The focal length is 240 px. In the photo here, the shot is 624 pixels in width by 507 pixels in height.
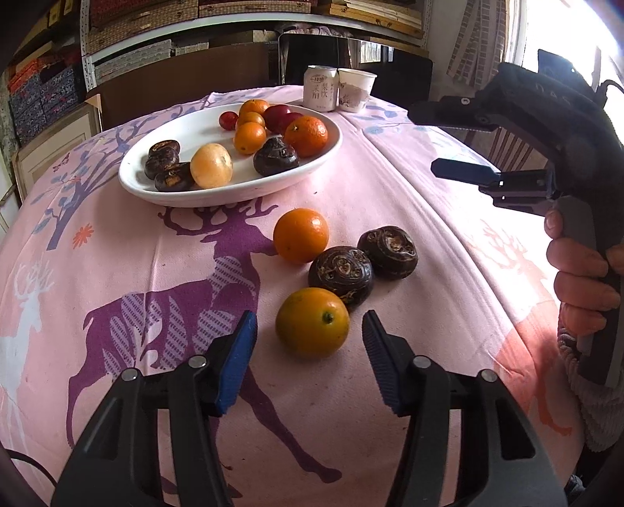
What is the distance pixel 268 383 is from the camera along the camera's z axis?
4.39 inches

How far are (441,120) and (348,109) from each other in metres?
0.350

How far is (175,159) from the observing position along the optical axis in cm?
20.5

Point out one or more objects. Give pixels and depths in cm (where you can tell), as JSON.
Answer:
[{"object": "drink can", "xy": [321, 88], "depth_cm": 34.9}, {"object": "white plate", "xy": [234, 195], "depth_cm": 16.5}, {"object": "small orange", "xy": [312, 328], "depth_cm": 9.4}, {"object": "paper cup", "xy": [356, 90], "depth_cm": 35.4}, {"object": "wooden chair", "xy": [507, 144]}]

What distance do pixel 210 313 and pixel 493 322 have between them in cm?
19.4

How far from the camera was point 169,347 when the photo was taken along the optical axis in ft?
0.385

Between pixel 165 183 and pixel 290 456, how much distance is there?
212 millimetres

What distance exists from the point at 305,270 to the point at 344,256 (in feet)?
0.100

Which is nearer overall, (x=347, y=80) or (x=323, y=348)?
(x=323, y=348)

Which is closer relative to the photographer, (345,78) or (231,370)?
(231,370)

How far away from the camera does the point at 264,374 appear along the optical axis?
114mm

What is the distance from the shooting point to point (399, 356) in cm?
7.7

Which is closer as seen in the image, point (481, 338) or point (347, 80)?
point (481, 338)

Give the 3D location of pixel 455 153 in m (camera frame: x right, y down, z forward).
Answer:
(0.229, -0.162, 0.300)

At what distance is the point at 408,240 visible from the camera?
0.524 ft

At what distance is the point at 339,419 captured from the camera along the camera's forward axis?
0.100 meters

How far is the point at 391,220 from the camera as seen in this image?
199mm

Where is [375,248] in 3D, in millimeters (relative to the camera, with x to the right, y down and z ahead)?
(43, -5, 151)
